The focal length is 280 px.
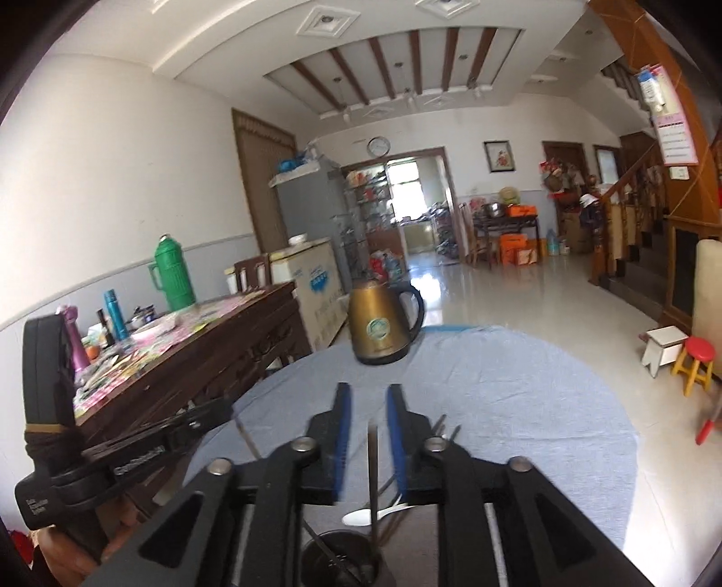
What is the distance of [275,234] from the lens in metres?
2.86

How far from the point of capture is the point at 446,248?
474.8 cm

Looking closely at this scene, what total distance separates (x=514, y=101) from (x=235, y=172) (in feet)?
15.13

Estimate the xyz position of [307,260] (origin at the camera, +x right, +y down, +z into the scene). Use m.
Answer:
(-0.464, -0.454, 2.129)

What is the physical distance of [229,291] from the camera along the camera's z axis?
206.2cm

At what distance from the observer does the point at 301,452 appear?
0.08m

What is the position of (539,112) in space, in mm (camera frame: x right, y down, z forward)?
(3061, -3614, 3129)

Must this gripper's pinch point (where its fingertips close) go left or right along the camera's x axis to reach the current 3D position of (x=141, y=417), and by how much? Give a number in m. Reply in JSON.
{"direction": "left", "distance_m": 0.455}

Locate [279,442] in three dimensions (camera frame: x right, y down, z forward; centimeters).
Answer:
(-17.2, 24.7, 49.1)

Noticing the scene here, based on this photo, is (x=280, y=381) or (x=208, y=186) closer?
(x=280, y=381)

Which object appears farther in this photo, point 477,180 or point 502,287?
point 477,180

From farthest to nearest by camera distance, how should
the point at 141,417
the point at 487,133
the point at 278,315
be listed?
the point at 487,133 > the point at 278,315 > the point at 141,417

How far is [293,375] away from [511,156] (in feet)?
16.03

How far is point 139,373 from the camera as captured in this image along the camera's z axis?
427 millimetres

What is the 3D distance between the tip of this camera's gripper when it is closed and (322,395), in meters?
0.54

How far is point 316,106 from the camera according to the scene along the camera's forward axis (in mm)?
3006

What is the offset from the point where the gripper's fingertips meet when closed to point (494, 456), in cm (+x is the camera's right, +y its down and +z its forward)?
(19.5, 17.6, 22.4)

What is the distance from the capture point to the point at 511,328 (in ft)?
6.59

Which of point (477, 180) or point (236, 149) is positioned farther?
point (477, 180)

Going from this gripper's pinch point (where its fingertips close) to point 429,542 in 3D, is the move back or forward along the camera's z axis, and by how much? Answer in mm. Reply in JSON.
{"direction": "forward", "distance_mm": 122}

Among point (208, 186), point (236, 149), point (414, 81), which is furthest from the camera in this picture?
point (414, 81)

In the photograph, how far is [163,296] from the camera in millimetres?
1414

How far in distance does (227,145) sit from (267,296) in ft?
7.29

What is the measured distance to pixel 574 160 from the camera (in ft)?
10.89

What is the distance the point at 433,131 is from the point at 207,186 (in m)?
3.73

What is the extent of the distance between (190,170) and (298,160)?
1465 mm

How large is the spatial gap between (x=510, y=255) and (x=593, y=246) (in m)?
1.59
